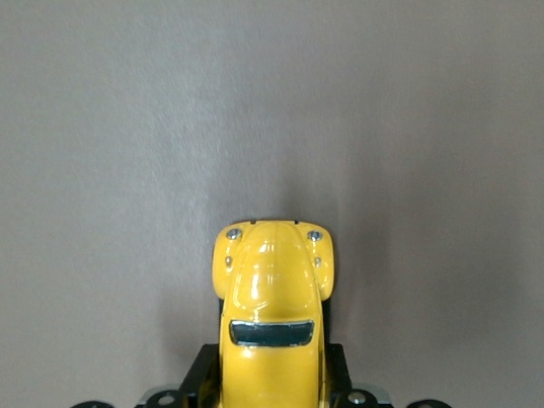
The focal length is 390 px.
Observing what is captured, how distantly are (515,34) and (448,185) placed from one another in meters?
0.07

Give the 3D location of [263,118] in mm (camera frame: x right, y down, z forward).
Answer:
(-3, -35, 162)

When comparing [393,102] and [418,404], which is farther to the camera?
[393,102]

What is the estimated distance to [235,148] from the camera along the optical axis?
16.3cm

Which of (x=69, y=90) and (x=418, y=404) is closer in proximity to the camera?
(x=418, y=404)

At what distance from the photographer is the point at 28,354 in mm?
170

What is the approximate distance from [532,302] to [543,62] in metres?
0.10

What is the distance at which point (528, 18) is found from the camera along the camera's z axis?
0.16 meters

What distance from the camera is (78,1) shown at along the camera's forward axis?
0.16 metres

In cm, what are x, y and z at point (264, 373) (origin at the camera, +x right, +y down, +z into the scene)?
(-0.2, 5.8, 13.4)

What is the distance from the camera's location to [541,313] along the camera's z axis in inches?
6.32

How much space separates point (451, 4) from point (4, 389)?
0.811ft

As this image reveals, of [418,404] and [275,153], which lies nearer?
[418,404]

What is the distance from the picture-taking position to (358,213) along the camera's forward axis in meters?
0.16

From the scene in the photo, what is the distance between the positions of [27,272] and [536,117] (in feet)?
0.73

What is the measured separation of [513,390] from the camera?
162 mm

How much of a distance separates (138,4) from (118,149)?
5.9 cm

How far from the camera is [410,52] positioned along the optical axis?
15.9 centimetres

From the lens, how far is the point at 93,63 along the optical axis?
6.48 inches

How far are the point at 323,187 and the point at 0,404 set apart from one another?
166mm

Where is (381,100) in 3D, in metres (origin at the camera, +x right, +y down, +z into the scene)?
(0.045, -0.043, 0.160)
